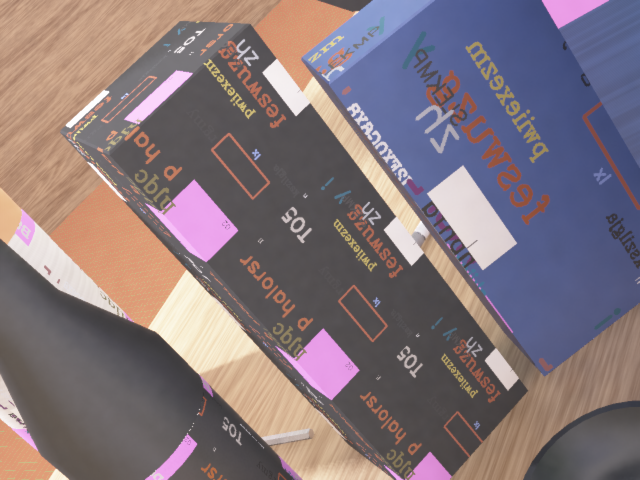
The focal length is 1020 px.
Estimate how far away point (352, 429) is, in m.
0.425
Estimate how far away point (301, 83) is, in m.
3.616
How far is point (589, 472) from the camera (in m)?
0.387
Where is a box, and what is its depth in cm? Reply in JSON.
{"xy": [297, 247], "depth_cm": 37.9}
